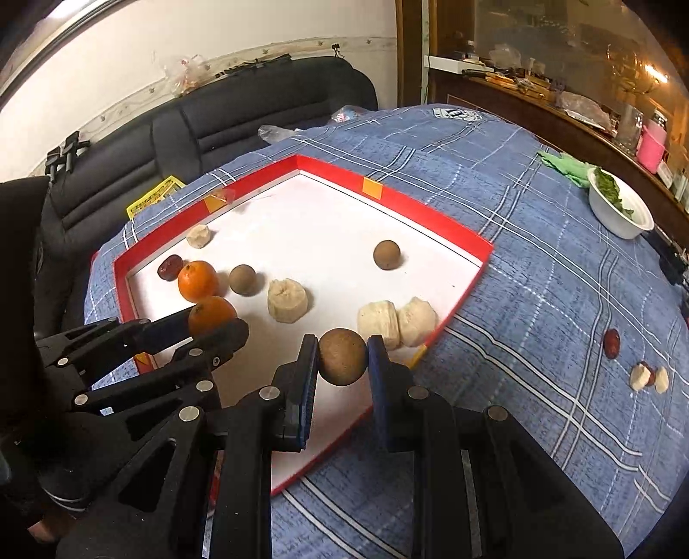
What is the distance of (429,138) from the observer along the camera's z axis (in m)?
0.389

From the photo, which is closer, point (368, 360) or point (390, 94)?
point (368, 360)

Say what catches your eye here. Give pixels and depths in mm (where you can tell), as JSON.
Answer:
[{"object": "blue checked cloth", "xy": [517, 267], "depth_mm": 204}, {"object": "red date", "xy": [612, 343]}, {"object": "brown round fruit", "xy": [342, 362], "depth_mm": 103}, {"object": "black sofa", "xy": [241, 116], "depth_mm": 891}]

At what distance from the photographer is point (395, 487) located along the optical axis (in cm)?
11.1

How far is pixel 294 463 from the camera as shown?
0.122 meters

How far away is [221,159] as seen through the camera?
92.1 centimetres

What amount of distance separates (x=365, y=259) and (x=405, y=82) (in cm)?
134.1

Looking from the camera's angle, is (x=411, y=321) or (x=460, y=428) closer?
(x=460, y=428)

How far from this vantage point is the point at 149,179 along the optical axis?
2.685ft

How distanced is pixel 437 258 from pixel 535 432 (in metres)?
0.159

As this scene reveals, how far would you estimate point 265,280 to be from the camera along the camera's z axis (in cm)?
20.6

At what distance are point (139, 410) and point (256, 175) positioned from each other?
0.274 meters

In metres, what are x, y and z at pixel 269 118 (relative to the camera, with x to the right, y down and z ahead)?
(-0.301, -0.689, 0.949)

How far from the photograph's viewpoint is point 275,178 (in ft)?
0.985

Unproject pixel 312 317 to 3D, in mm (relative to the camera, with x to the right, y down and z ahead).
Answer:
(-20, 25, 183)

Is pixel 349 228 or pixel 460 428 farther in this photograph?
pixel 349 228

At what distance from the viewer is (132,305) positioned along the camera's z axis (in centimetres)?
19.0

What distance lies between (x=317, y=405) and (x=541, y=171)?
0.478 meters
